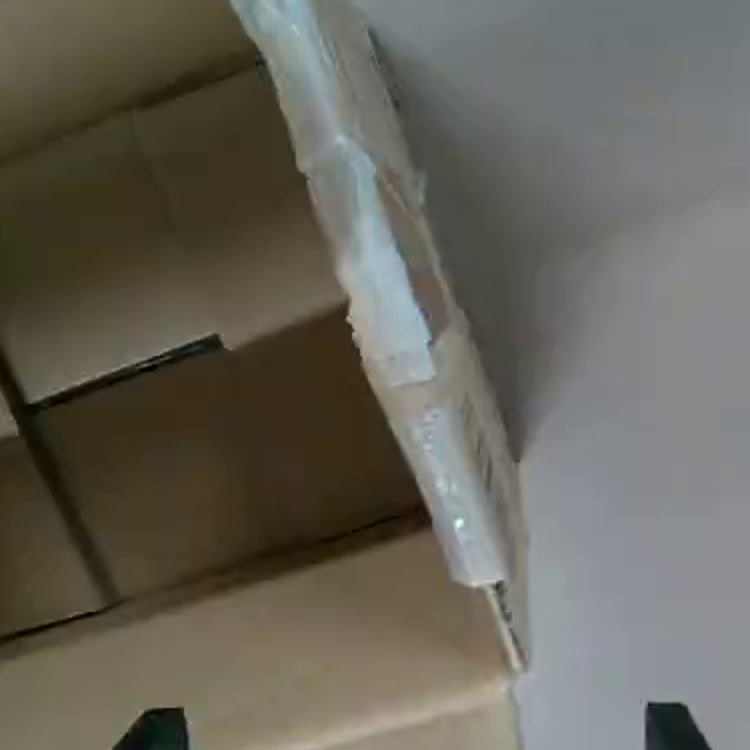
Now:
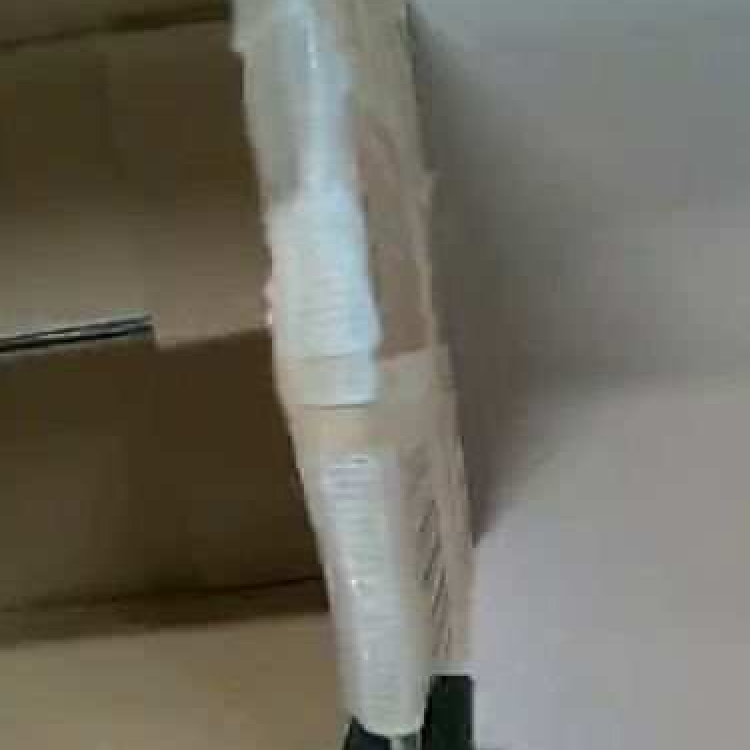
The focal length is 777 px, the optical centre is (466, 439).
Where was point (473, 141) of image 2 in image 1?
[446, 128]
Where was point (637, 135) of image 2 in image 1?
[579, 93]
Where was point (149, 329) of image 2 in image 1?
[218, 342]
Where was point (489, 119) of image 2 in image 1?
[455, 107]
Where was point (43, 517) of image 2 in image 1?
[168, 510]
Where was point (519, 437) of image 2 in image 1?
[535, 362]
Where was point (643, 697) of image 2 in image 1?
[679, 549]
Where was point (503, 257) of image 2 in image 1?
[491, 218]
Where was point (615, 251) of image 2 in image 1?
[581, 193]
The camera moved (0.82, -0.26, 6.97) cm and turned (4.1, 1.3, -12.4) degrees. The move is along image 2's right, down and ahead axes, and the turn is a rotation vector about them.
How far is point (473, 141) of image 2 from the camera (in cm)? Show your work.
Match in image 1: (446, 128)
Lens distortion: small
With the camera's turn undone = (446, 128) rotated by (-4.1, -1.3, 12.4) degrees = (489, 191)
Parallax in y = 191 - 141 = 50 px
Pixels from centre = 191 - 439 = -248 px
Depth = (focal length * move down - pixels from centre * move ahead) / parallax = (777 * (-0.26) - (-248) * 6.97) / 50 = (-202.02 - (-1728.56)) / 50 = 1526.54 / 50 = 30.5 cm
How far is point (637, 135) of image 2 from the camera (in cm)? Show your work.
Match in image 1: (579, 93)
Lens distortion: small
With the camera's turn undone = (579, 93) rotated by (-4.1, -1.3, 12.4) degrees = (622, 188)
Parallax in y = 188 - 135 = 53 px
Pixels from centre = 188 - 439 = -251 px
Depth = (focal length * move down - pixels from centre * move ahead) / parallax = (777 * (-0.26) - (-251) * 6.97) / 53 = (-202.02 - (-1749.47)) / 53 = 1547.45 / 53 = 29.2 cm
